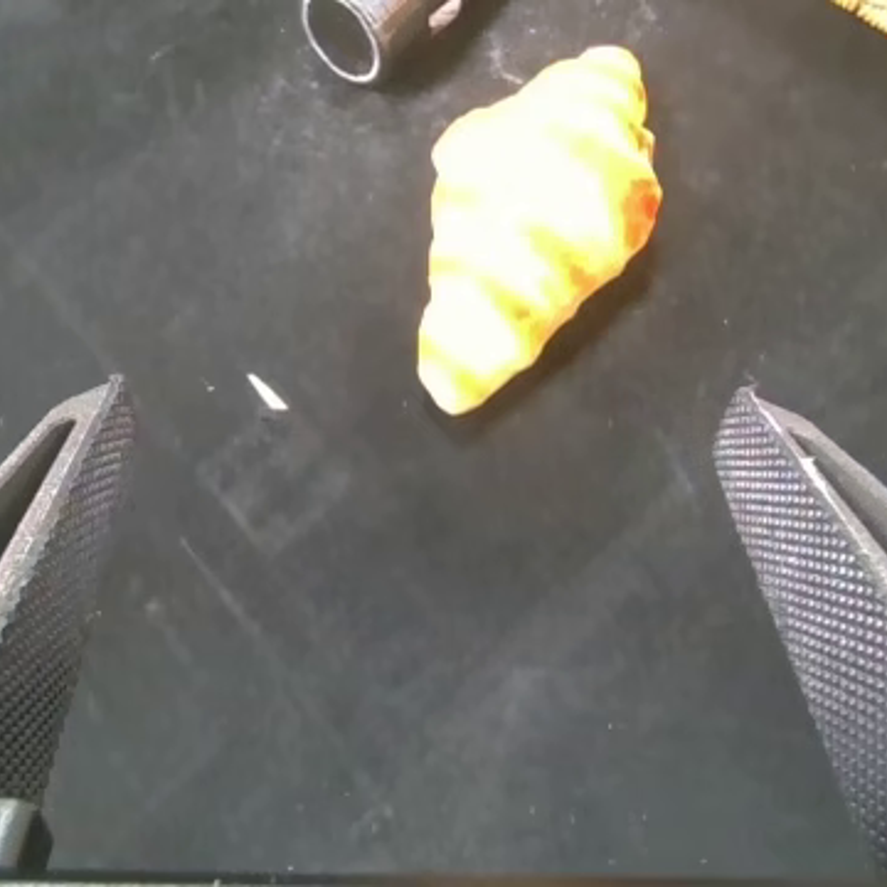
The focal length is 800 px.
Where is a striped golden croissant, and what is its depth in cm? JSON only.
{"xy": [550, 193], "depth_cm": 27.3}
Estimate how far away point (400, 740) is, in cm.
28.1
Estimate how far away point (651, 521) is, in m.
0.281
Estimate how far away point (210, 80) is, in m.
0.371
